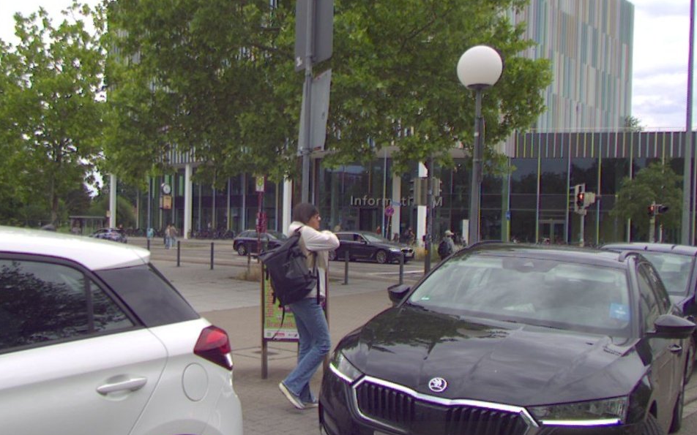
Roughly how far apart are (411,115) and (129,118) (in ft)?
28.1

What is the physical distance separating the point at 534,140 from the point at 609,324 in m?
67.0

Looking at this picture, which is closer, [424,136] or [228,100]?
[424,136]

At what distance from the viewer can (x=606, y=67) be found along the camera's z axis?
8763cm

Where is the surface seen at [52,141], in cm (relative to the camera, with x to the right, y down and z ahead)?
(-1171, -296, 2740)

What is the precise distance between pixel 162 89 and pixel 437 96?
626 centimetres

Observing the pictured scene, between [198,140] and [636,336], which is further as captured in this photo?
[198,140]

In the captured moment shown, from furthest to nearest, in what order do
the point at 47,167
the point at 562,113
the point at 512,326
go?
the point at 562,113, the point at 47,167, the point at 512,326

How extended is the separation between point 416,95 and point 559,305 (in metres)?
11.7

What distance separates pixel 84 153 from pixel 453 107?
15630 mm

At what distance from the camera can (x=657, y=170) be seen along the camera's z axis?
1996 inches

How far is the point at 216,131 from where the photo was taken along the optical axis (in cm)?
1813

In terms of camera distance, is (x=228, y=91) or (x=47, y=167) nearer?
(x=228, y=91)

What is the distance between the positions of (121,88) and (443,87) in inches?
297

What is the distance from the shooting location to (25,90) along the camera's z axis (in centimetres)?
2577

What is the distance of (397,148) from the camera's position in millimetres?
16074

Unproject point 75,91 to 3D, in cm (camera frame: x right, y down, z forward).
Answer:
(-1117, -504, 2850)

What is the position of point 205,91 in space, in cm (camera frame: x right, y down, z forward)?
(-396, -336, 1986)

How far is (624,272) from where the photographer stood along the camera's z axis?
544cm

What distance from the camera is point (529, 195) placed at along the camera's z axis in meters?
70.8

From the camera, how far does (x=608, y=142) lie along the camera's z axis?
70.4 meters

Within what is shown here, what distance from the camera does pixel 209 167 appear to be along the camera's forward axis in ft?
72.3

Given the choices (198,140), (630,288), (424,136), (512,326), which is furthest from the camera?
(198,140)
